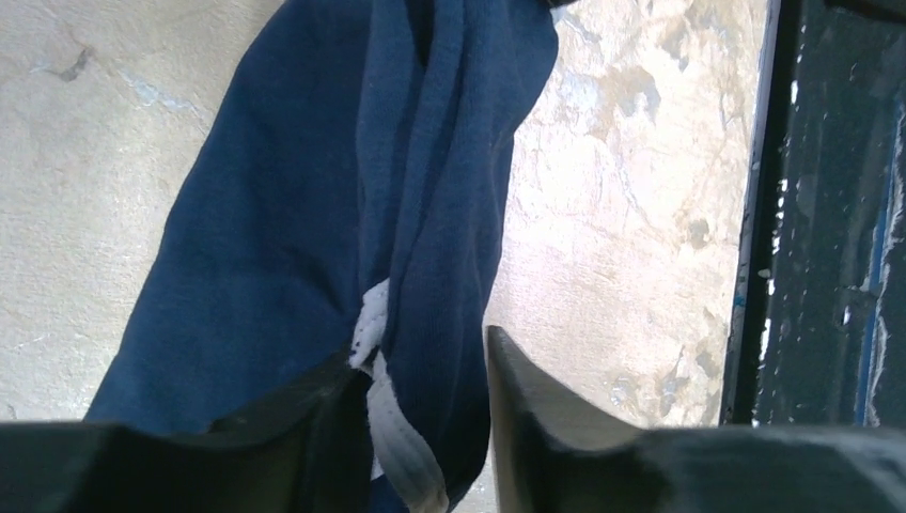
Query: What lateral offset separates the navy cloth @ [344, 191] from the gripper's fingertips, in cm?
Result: 2.9 cm left
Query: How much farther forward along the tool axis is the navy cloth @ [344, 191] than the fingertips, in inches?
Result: 1.3 in
